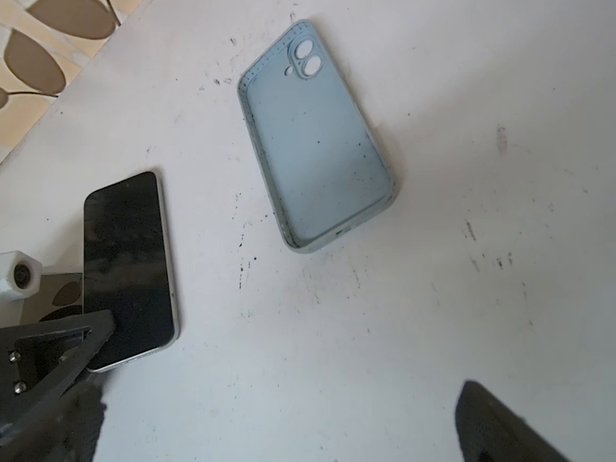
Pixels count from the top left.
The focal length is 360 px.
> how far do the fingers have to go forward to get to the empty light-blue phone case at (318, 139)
164 millimeters
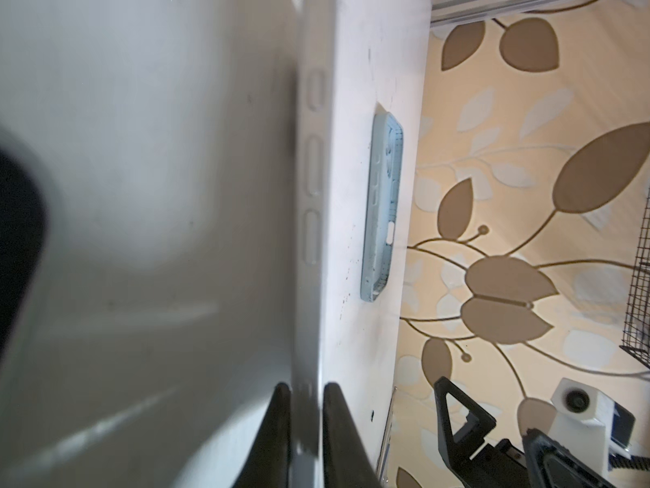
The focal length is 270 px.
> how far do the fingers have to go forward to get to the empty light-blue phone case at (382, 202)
166 millimeters
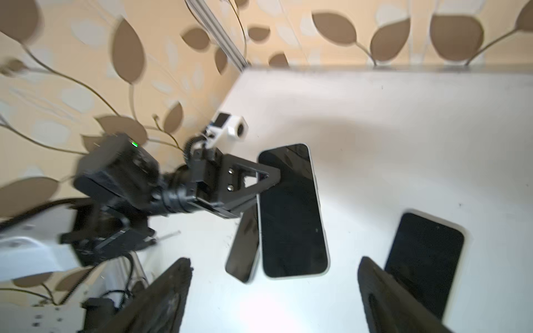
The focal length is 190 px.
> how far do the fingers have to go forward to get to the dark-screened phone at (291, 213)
109 millimeters
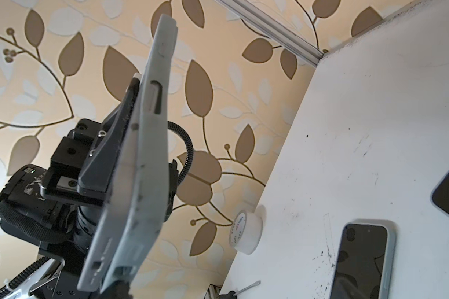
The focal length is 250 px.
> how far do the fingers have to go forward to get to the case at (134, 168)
6 millimeters
